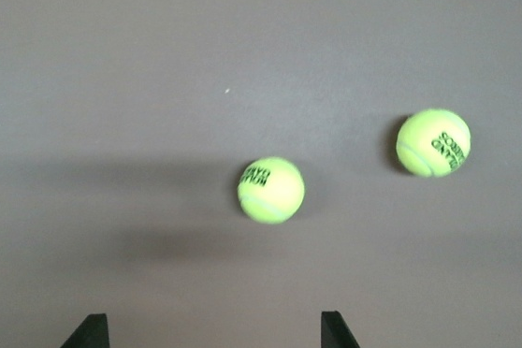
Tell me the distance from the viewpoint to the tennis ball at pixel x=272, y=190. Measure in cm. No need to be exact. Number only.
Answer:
35
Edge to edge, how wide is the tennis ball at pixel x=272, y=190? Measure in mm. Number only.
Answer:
70
